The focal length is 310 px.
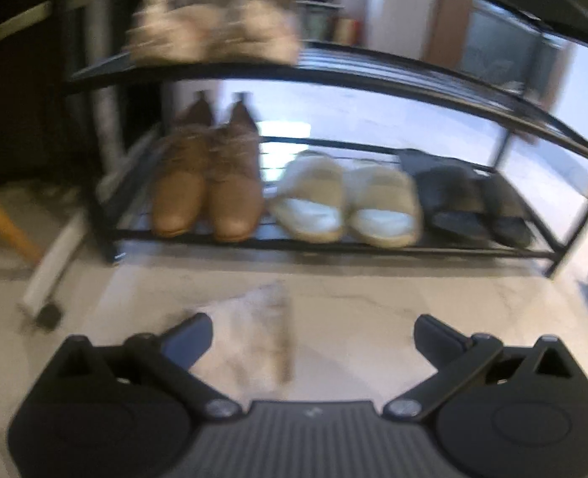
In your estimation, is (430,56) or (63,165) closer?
(63,165)

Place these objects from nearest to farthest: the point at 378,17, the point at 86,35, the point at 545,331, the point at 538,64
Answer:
the point at 86,35 < the point at 545,331 < the point at 538,64 < the point at 378,17

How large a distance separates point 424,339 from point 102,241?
16.01 inches

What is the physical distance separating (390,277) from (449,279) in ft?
0.33

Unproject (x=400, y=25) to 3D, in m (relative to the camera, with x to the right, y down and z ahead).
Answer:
(0.838, -1.746, 2.004)

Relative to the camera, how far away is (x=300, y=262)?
43.9 cm

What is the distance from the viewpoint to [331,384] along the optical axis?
0.31 meters

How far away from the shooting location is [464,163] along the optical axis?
1.867 feet

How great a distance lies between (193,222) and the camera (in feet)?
1.27

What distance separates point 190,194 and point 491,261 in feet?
1.64

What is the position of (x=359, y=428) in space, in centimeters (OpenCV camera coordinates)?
(1.2, 3.7, 5.2)

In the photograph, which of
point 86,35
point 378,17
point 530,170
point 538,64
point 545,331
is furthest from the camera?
point 378,17

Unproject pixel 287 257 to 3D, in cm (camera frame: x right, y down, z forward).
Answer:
(-0.9, 2.6, 44.4)

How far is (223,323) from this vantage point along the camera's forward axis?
267 millimetres

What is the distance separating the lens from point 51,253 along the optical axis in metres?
0.30

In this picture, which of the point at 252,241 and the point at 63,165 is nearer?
the point at 252,241

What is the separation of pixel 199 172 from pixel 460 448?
406 mm

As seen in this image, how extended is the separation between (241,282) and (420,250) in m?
0.24

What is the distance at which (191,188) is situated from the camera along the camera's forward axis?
0.39 m

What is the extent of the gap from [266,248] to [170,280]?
0.14m

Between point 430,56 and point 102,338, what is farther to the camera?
point 430,56

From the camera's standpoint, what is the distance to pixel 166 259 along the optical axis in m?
0.42

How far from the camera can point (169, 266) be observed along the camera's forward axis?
40.9 centimetres
